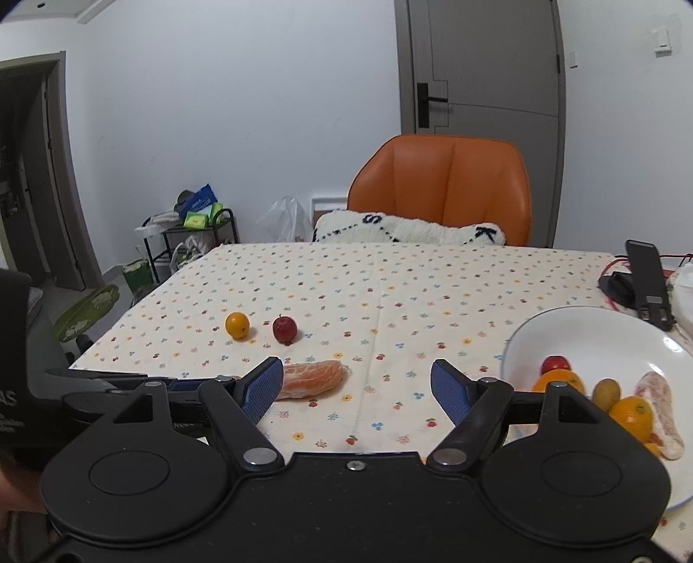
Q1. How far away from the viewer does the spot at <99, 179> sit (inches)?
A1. 73.7 in

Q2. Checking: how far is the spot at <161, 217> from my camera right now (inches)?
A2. 67.3 in

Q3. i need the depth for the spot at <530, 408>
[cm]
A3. 8.0 cm

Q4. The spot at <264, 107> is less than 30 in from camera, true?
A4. no

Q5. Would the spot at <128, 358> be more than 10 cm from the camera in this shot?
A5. yes

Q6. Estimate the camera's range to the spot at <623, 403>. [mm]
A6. 154 mm

